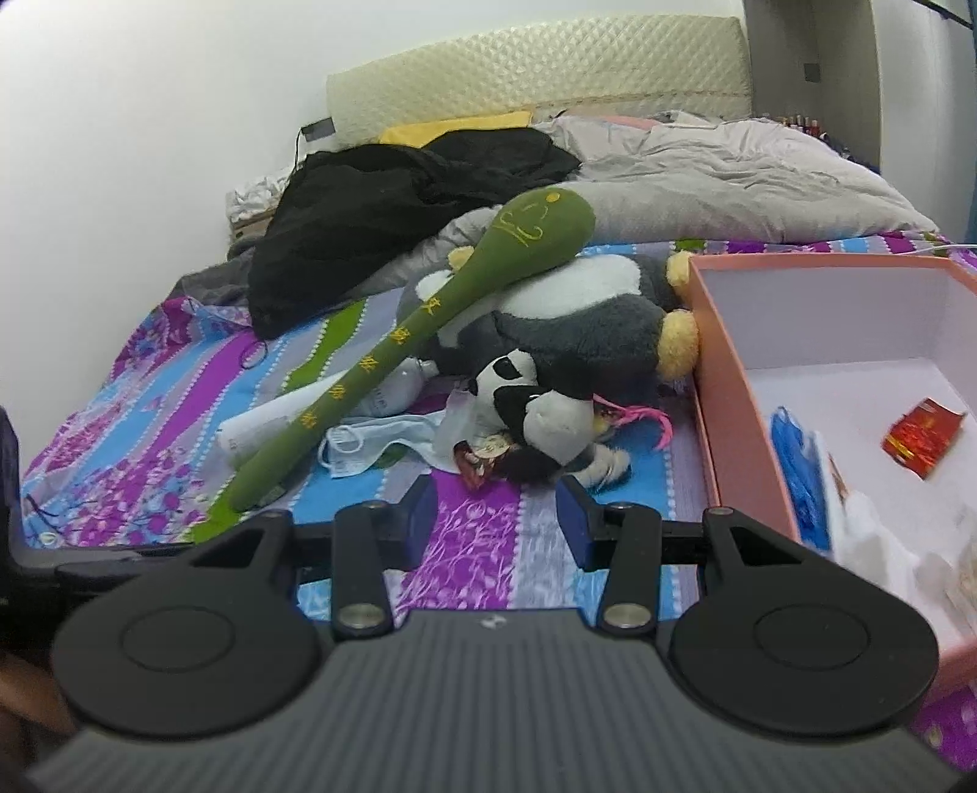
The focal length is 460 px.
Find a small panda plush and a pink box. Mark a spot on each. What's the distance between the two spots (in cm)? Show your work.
Small panda plush: pixel (551, 419), depth: about 32.6 cm
Pink box: pixel (846, 340), depth: about 34.5 cm
Gap across the image: about 30.9 cm
Depth gap = 34.5 - 32.6 = 1.9 cm
Distance = sqrt(gap across the image^2 + depth gap^2) = sqrt(30.9^2 + 1.9^2) = 31.0 cm
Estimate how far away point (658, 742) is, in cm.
3.4
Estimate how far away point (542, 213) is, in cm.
39.6
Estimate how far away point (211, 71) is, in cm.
133.4
